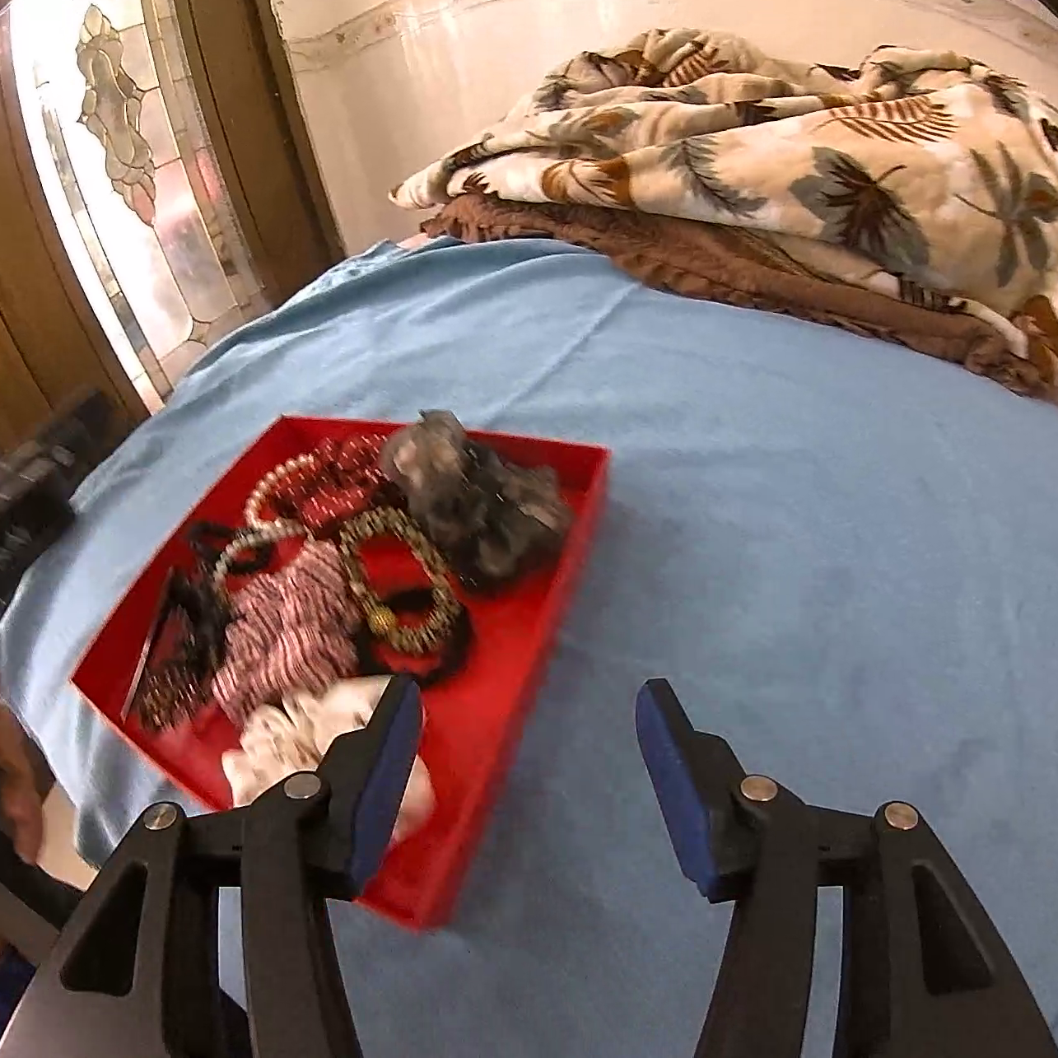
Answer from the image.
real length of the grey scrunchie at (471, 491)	9 centimeters
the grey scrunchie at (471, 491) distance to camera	23 centimeters
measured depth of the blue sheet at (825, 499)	26 centimeters
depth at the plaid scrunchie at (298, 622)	20 centimeters
